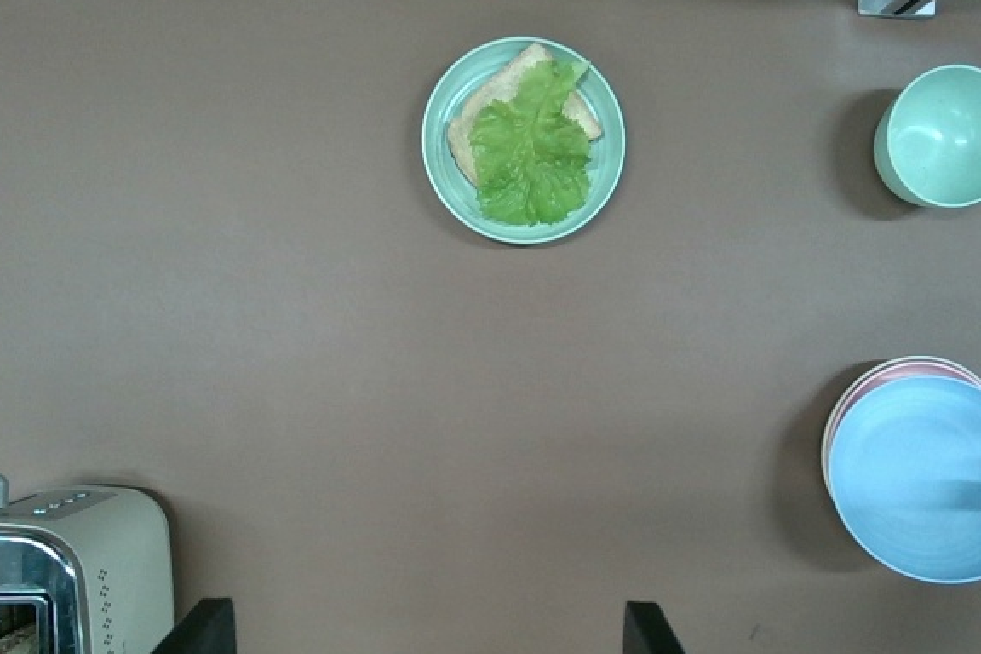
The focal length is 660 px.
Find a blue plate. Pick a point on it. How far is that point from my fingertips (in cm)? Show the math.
Where the fingertips would meet: pixel (428, 641), depth ≈ 16.4 cm
Blue plate: pixel (920, 448), depth ≈ 67.9 cm
Ahead = object depth − fingertip depth = 67.9 − 16.4 = 51.5 cm
Right of the fingertips ≈ 47.8 cm
Down from the fingertips ≈ -0.4 cm
Total distance = √(ahead² + right² + down²) = √(51.5² + 47.8² + (-0.4)²) = 70.3 cm
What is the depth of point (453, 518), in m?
0.674
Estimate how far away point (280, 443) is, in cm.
66.2
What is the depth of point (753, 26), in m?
0.669
